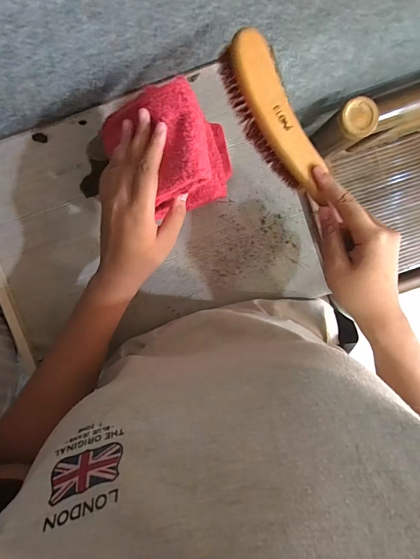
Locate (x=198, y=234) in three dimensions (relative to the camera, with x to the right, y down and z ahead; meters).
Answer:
(-0.014, -0.055, 0.427)

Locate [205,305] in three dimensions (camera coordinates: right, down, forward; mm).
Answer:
(-6, 31, 431)

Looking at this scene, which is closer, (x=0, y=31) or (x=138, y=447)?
(x=138, y=447)

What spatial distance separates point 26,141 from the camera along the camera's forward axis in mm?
414

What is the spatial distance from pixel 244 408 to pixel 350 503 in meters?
0.071

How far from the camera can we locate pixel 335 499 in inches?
6.51

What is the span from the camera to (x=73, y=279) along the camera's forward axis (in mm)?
433

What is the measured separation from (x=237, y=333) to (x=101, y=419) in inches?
5.37

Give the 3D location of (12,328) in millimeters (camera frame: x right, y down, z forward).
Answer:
(-237, 59, 426)

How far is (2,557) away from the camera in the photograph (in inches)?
6.76

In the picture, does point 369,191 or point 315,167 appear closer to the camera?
point 315,167

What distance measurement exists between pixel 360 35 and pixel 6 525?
60.6 centimetres

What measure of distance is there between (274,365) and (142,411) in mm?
90

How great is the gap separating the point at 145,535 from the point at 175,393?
0.267 feet

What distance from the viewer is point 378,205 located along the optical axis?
40.23 inches

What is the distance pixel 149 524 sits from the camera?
0.169 m

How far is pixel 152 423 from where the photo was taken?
21.5cm

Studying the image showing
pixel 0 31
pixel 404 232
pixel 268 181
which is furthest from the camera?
pixel 404 232

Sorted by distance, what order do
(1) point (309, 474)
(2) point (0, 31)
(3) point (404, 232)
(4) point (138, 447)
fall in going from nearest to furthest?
(1) point (309, 474)
(4) point (138, 447)
(2) point (0, 31)
(3) point (404, 232)

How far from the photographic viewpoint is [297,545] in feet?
0.494

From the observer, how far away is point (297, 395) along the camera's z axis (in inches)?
8.38

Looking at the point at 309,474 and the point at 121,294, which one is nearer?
the point at 309,474

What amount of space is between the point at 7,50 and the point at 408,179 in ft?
3.335
